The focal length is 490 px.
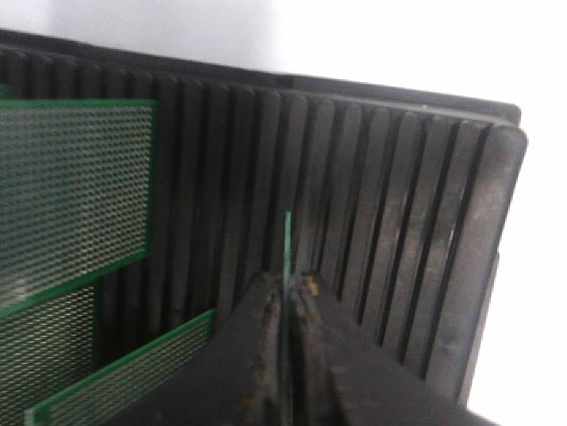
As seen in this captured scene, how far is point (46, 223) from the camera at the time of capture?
5.90 inches

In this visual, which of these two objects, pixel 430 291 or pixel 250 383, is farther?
pixel 430 291

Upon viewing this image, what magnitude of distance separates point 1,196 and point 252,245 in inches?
3.37

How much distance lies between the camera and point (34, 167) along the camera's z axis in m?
0.141

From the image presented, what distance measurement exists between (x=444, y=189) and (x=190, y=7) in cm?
12.6

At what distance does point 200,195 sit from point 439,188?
3.45 inches

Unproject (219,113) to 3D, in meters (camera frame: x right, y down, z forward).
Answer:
(-0.023, -0.036, 0.176)

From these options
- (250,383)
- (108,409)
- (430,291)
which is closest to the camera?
(250,383)

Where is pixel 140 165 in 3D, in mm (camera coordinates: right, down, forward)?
(-52, -17, 180)

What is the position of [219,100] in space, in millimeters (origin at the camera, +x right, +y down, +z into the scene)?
(-23, -40, 175)

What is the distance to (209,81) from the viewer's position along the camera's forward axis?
0.585ft

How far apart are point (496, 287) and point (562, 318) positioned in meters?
0.030

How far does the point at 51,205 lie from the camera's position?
15.0 cm

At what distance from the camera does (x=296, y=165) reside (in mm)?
177

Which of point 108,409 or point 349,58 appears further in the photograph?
point 349,58

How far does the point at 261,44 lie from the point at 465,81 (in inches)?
3.29

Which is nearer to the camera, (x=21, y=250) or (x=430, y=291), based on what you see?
(x=21, y=250)

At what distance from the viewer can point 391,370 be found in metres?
0.077

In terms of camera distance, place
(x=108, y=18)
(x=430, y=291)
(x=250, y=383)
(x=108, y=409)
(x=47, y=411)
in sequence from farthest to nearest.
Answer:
(x=108, y=18) → (x=430, y=291) → (x=108, y=409) → (x=47, y=411) → (x=250, y=383)

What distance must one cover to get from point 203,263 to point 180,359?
1.45 inches

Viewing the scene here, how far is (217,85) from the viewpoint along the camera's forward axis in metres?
0.176

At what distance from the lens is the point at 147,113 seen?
6.95 inches

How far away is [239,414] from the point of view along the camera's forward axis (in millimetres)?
62
